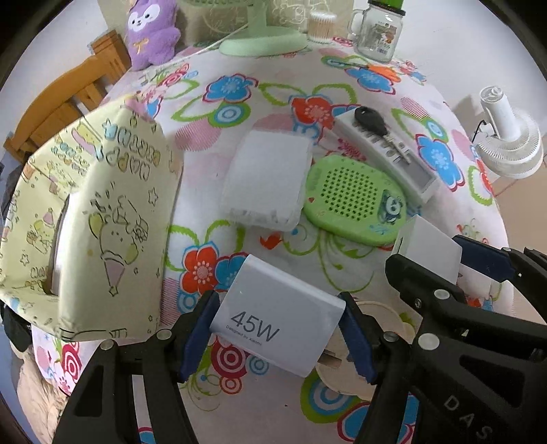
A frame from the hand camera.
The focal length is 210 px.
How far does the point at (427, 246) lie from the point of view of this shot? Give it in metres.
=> about 0.101 metres
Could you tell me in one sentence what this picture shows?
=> A black gripper holds a white disc-like object above a table with a colourful floral covering, with a patterned box on the left and various small items and a purple plush toy further back.
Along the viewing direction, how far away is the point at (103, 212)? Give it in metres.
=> about 0.081 metres
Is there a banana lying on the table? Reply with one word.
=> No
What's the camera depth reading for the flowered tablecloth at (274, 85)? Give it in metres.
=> about 0.223 metres
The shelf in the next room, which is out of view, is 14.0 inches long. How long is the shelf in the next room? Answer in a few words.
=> 14.0 inches
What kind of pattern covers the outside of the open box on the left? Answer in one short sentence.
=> It has small cactus-like plants and hearts on a pale cream background.
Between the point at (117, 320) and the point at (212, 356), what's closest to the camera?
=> the point at (117, 320)
